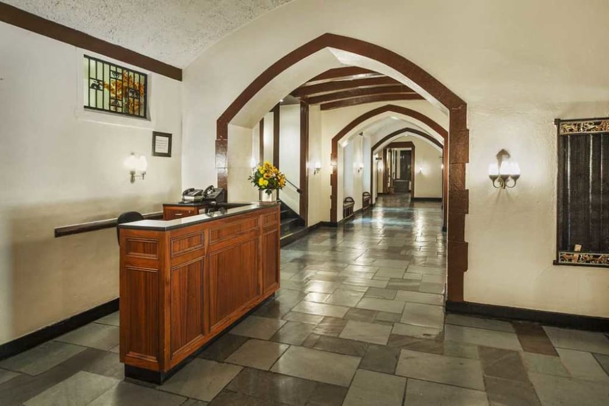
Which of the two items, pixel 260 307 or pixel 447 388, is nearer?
pixel 447 388

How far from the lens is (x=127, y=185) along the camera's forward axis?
4.27 metres

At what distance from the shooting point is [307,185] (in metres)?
8.88

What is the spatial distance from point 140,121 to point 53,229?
61.5 inches

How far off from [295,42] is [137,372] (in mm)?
3878

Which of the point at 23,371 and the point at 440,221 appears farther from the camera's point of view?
the point at 440,221

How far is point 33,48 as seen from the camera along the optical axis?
3295mm

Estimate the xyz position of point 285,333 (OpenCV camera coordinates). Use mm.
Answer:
(-167, 1176, 3420)

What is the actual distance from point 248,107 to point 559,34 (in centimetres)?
348

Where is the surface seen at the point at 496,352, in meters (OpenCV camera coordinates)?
(1.55, 1.20, 3.07)

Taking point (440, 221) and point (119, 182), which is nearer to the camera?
point (119, 182)

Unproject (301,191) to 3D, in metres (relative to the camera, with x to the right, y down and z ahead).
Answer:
(-0.08, -0.27, 8.77)

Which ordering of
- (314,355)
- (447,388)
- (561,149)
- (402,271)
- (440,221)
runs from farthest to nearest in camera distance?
1. (440,221)
2. (402,271)
3. (561,149)
4. (314,355)
5. (447,388)

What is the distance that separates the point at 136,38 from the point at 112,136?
1126 millimetres

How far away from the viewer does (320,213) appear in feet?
33.1

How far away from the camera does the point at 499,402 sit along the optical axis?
2.38 meters

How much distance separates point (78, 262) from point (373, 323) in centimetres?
295

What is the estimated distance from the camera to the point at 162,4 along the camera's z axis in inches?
154

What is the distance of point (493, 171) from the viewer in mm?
3766

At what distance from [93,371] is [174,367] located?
25.0 inches

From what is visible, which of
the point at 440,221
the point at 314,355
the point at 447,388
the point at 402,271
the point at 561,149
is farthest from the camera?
the point at 440,221

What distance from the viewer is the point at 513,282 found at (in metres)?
3.80

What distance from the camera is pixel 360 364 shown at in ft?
9.43
